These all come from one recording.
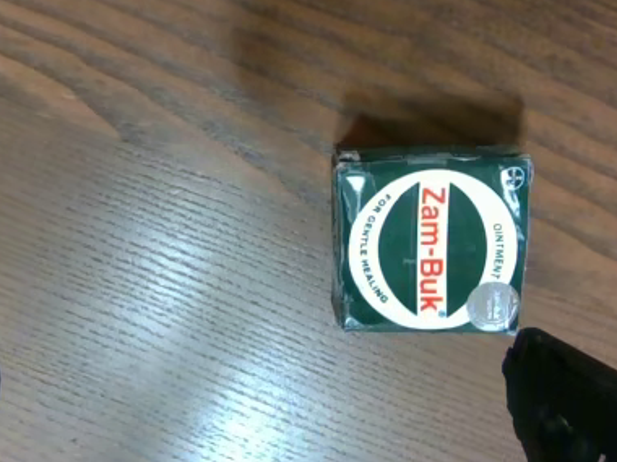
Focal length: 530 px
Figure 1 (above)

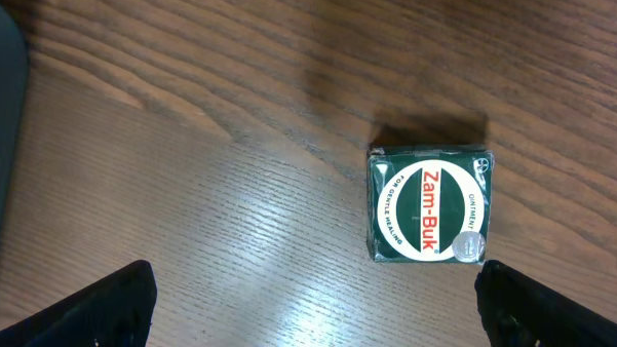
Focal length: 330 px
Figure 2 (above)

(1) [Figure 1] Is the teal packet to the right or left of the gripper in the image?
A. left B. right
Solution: B.
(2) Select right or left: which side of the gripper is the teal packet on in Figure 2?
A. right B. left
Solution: A.
